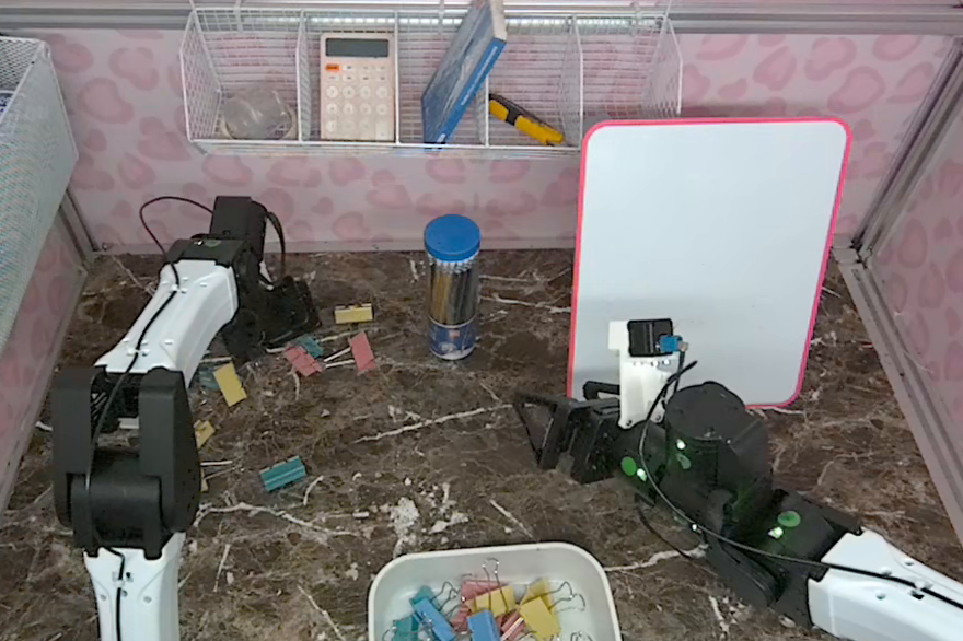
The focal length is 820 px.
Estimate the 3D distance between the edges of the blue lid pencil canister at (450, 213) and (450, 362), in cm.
21.7
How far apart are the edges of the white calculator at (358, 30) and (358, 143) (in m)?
0.131
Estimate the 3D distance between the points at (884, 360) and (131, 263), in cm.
107.9
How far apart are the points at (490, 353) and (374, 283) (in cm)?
21.1
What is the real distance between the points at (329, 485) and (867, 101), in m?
0.860
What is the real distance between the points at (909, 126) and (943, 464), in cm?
45.3
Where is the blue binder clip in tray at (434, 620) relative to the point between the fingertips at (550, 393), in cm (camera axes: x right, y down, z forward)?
-11.1, 24.3, 6.6
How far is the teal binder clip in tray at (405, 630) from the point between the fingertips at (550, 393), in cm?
29.8
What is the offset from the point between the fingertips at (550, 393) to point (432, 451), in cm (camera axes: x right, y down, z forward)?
-11.4, 9.3, 22.6
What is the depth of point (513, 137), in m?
1.005
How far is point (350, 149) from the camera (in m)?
0.968
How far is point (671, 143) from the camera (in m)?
0.842
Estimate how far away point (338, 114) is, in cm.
97.0
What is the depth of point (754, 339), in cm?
92.7
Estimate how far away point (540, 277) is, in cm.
119.5
